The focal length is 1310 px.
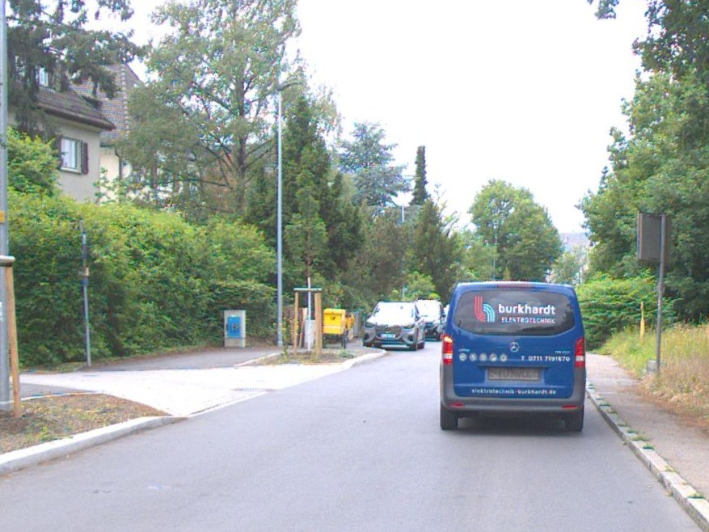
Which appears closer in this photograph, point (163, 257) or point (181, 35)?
point (163, 257)

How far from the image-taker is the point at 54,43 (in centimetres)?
4535

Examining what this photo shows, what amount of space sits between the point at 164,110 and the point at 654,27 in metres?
30.0

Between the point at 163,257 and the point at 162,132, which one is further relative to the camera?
the point at 162,132

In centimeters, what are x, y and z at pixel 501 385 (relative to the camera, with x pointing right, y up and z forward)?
(177, -137, 1567)

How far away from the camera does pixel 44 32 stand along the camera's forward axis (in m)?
45.2

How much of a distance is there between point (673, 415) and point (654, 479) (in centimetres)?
705

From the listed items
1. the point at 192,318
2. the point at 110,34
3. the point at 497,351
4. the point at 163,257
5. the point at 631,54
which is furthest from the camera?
the point at 110,34

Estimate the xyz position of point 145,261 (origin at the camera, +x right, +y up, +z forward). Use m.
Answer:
(-5.34, 0.10, 34.76)

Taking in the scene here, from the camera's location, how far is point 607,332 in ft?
154

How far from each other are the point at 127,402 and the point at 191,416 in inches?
96.0

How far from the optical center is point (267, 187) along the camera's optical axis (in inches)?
1846

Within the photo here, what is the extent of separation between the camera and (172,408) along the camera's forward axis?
19540 mm

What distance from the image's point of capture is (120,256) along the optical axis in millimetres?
31664

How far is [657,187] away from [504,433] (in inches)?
1384

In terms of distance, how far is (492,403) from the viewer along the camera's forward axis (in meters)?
15.6

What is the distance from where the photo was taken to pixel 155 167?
177ft

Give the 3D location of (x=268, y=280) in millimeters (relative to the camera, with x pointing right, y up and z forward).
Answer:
(-2938, -499, 46416)

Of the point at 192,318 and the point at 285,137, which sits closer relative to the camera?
the point at 192,318

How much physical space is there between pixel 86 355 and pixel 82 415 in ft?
44.9

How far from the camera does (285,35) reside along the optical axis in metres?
52.3

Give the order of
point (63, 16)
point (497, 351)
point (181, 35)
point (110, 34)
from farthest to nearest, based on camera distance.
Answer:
point (181, 35)
point (110, 34)
point (63, 16)
point (497, 351)

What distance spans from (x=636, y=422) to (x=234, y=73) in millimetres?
35671
